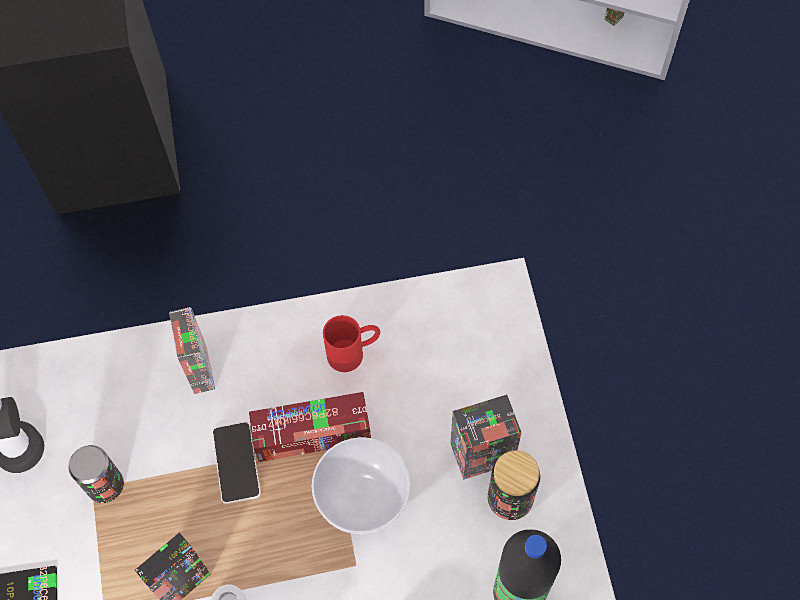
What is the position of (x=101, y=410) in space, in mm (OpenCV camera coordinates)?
(-533, 197, 2117)

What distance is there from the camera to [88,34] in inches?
108.66

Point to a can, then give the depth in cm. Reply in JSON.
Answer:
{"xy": [96, 474], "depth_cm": 193.8}

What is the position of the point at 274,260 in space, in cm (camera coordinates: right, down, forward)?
(-34.4, -10.8, 324.8)

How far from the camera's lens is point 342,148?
340.3cm

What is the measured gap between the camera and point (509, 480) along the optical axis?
1894 millimetres

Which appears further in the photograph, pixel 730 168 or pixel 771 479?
pixel 730 168

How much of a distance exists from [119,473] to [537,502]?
71.7cm

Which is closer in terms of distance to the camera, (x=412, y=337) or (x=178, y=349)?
(x=178, y=349)

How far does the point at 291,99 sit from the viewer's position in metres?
3.480

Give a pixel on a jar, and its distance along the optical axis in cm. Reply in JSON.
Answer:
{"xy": [513, 485], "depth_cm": 189.0}

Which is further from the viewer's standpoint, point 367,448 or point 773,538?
point 773,538

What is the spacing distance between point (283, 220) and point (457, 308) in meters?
1.212

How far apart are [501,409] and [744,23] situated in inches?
83.45

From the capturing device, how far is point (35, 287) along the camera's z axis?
10.573 feet

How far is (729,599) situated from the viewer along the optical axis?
9.288ft

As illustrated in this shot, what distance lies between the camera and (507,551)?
174.9cm

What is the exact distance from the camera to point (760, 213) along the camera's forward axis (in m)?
3.290

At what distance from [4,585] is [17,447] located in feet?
0.750
